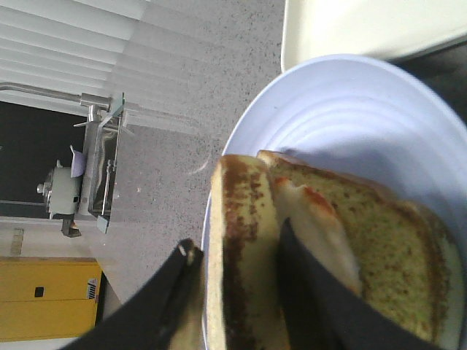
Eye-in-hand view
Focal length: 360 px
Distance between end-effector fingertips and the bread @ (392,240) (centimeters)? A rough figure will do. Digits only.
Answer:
6
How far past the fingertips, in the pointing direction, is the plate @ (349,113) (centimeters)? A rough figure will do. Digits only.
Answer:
9
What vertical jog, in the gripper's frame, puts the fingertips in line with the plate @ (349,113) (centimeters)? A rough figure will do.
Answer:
up: 3
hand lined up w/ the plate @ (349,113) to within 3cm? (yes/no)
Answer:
no
